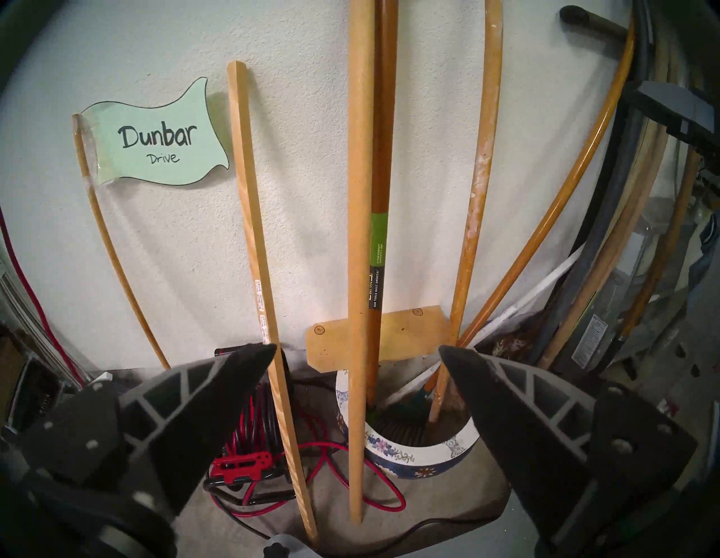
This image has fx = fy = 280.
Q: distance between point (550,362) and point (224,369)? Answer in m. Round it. 0.86 m
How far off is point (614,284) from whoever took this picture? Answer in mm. 655 mm
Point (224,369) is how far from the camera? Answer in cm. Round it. 9 cm
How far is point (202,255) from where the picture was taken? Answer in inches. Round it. 21 in
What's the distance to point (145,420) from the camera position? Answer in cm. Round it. 6 cm
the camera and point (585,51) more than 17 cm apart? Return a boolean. true
